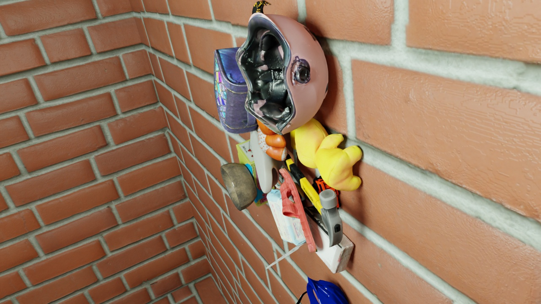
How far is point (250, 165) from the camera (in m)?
1.294
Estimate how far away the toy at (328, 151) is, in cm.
88.9
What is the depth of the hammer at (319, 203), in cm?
96.3
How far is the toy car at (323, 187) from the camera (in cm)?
96.3
